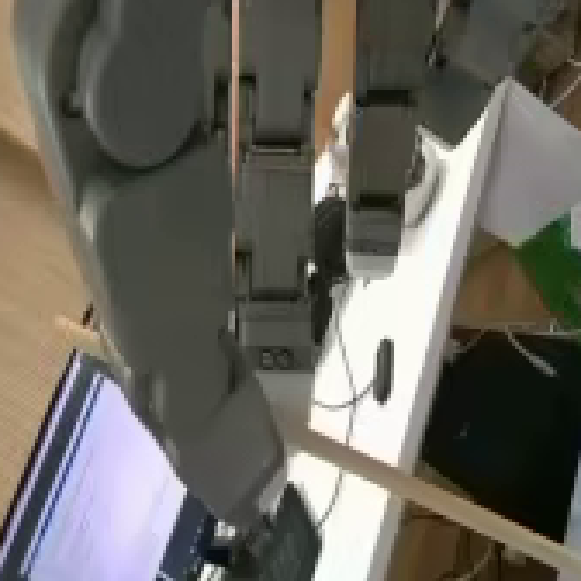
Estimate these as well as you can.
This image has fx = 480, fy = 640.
> Is the point at (357, 357) farther from the camera than the point at (382, 558)? Format: JSON
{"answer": true}
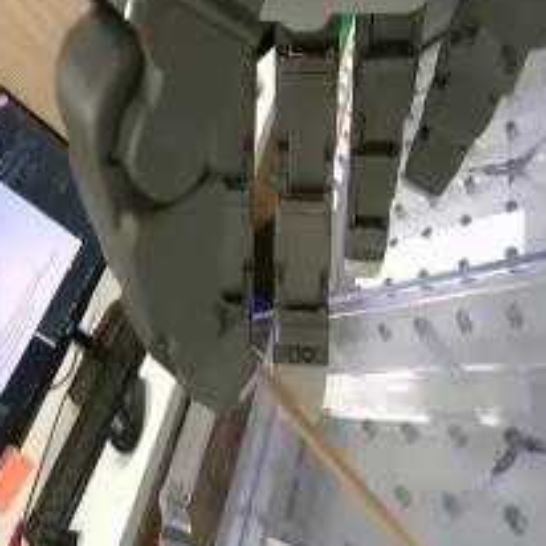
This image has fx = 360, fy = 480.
> Is the point at (518, 292) farther from the camera than the point at (388, 404)? Format: JSON
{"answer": false}
